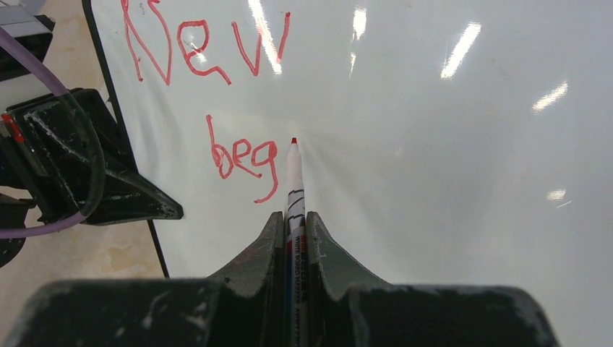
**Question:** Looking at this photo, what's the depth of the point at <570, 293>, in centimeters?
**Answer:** 20.3 cm

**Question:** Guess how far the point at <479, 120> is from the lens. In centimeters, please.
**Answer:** 16.0 cm

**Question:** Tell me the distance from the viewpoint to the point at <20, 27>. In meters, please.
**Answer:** 0.193 m

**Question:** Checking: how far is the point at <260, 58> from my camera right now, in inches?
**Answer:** 6.9 in

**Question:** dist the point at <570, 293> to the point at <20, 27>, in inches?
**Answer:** 15.4 in

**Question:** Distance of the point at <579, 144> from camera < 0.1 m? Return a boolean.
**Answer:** False

